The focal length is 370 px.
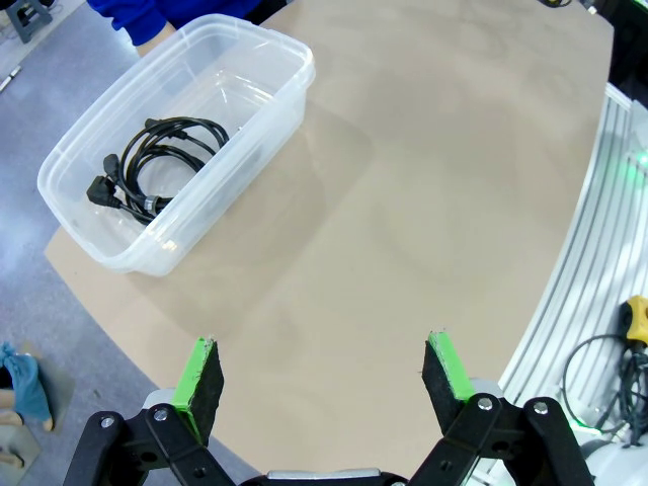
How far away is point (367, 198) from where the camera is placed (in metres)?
0.45

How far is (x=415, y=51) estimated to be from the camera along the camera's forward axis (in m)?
0.53

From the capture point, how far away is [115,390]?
3.914 ft

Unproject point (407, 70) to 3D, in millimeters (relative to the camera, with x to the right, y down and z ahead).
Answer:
(132, -282, 517)

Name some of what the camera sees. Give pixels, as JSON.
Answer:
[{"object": "clear bin", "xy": [297, 63]}]

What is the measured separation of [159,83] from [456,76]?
446 mm

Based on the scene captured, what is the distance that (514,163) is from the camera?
0.46 metres

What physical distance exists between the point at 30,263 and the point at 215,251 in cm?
161.0

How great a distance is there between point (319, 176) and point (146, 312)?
0.27 meters

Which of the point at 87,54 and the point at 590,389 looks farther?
the point at 87,54

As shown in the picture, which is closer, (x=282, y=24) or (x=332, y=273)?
(x=332, y=273)

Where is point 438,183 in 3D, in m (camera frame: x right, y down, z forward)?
(0.149, -0.086, 0.452)

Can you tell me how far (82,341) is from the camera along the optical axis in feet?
4.13

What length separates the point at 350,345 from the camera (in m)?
0.39

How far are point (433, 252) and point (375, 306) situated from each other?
96 millimetres

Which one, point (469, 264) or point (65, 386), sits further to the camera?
point (65, 386)

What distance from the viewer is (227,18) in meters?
0.41

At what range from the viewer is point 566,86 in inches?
20.29
